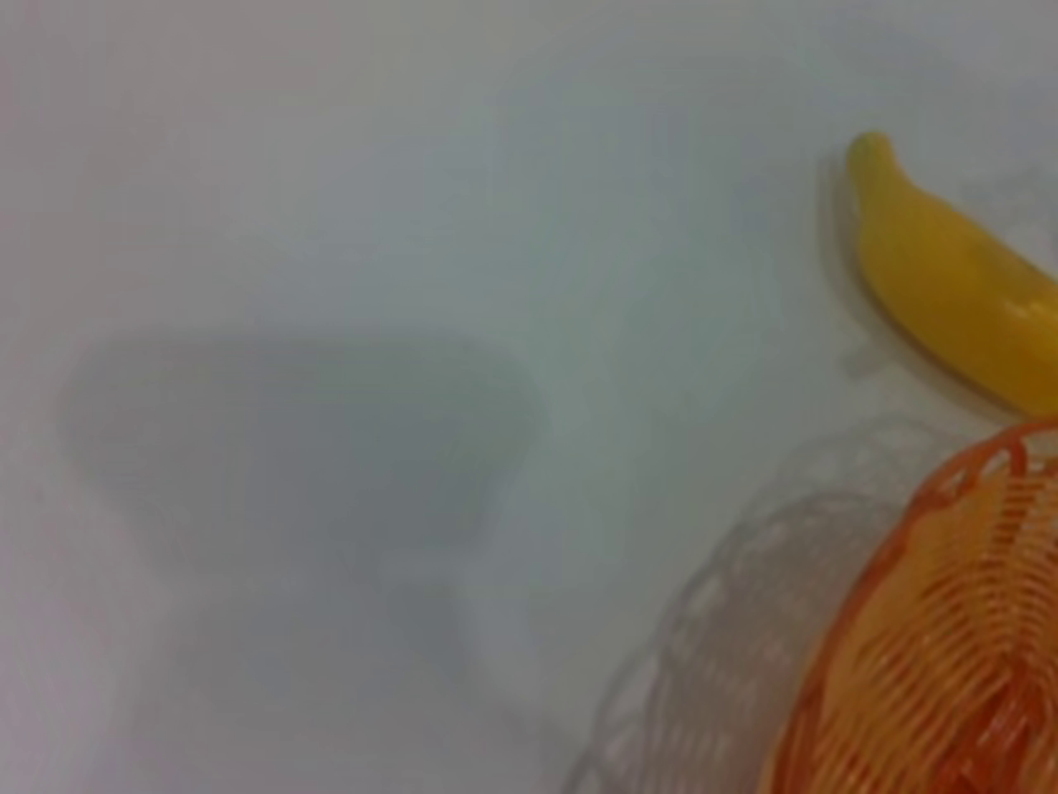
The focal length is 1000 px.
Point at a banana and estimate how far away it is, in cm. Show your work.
Position in the image: (949, 282)
Edge pixels: (908, 333), (991, 234)
Size in pixels = √((991 - 908)² + (333 - 234)²) = 129 px
Physical size ≈ 3.9 cm
Depth = focal length × physical size / size in pixels = 1000 × 3.9 / 129 = 30.2 cm
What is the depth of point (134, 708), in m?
0.200
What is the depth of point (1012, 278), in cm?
30.6
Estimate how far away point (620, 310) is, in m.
0.293
